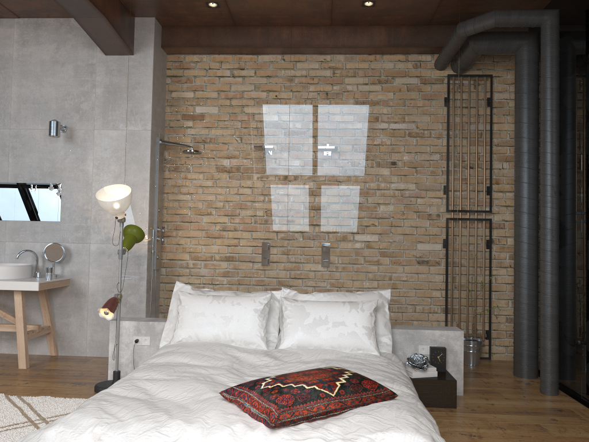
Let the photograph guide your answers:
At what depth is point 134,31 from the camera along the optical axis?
14.5 feet

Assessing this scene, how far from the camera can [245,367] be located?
3201mm

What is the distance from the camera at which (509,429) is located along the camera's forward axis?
3.26 m

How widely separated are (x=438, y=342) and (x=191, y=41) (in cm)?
323

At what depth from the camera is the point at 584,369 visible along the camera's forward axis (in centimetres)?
388

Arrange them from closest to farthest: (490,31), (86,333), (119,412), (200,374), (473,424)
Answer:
(119,412) < (200,374) < (473,424) < (490,31) < (86,333)

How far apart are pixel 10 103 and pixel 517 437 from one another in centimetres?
531

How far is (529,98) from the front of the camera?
180 inches

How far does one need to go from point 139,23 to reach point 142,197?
4.96 feet

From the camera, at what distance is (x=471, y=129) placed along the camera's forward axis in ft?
17.0

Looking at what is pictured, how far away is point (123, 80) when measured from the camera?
507 cm

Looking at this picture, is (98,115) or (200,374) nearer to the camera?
(200,374)

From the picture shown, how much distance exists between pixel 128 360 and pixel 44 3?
341 cm

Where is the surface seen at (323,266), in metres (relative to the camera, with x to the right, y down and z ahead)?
(0.24, 0.38, 4.26)

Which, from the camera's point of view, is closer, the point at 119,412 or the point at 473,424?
the point at 119,412

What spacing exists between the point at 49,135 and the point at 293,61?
244 centimetres

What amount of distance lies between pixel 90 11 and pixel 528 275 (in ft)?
14.5

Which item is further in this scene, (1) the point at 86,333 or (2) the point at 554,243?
(1) the point at 86,333

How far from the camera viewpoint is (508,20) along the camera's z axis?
4136mm

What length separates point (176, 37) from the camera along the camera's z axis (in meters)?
4.41

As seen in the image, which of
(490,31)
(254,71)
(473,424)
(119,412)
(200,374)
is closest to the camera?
(119,412)

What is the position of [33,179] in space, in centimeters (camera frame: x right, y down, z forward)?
(-260, -42, 509)

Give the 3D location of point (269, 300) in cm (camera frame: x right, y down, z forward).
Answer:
(-19, 59, 381)
